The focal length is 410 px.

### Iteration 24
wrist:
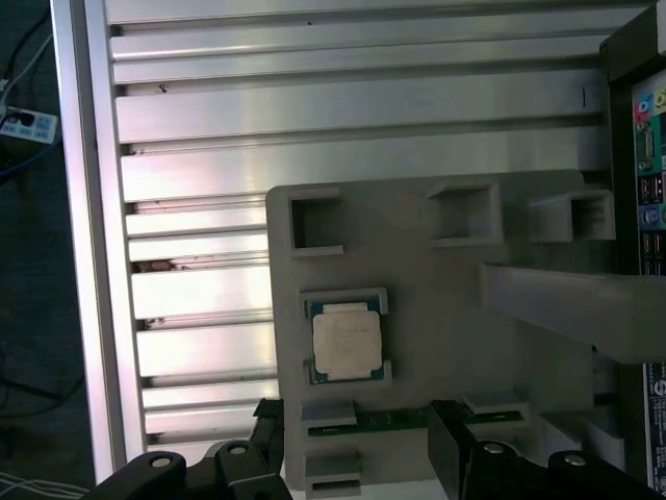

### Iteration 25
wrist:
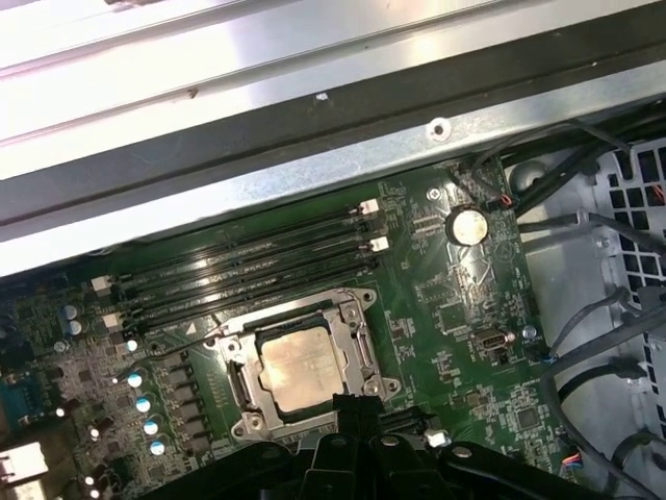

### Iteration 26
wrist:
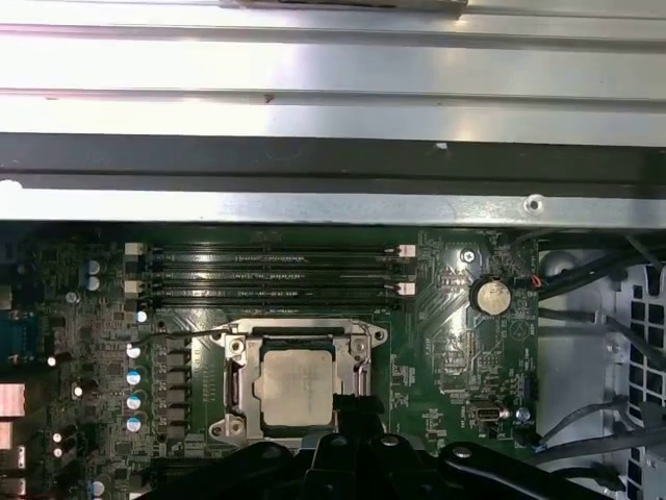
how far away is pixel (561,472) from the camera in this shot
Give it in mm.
~257 mm

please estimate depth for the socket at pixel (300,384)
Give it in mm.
~235 mm

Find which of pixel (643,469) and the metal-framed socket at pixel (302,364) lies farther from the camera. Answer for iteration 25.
pixel (643,469)

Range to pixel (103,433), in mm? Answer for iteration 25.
~240 mm

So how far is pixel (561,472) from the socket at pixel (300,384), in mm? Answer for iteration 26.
~176 mm

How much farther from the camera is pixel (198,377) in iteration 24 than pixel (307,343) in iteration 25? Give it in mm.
48 mm

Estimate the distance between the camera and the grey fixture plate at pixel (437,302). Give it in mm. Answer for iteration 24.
~278 mm

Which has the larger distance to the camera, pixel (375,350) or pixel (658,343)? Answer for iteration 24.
pixel (375,350)

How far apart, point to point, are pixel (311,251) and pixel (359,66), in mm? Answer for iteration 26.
~129 mm

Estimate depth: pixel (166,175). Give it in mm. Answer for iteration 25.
~85 mm

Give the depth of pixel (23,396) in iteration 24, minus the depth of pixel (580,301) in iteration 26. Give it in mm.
829 mm

